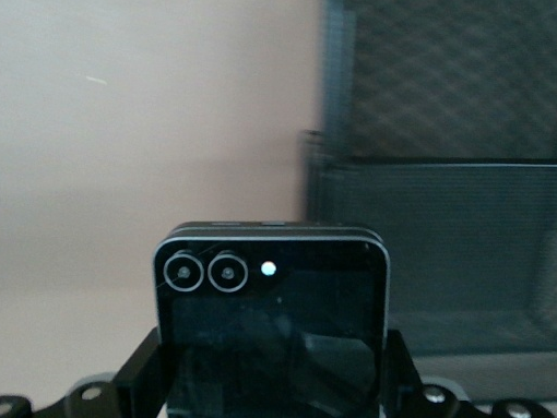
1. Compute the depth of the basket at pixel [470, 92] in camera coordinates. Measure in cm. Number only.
36.7
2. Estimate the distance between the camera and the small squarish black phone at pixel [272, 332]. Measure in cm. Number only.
13.7
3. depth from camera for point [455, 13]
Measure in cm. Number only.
34.6
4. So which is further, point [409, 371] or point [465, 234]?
point [465, 234]
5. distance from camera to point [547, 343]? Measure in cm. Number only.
40.0
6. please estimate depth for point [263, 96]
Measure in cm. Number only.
36.3
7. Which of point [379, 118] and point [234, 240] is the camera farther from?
point [379, 118]
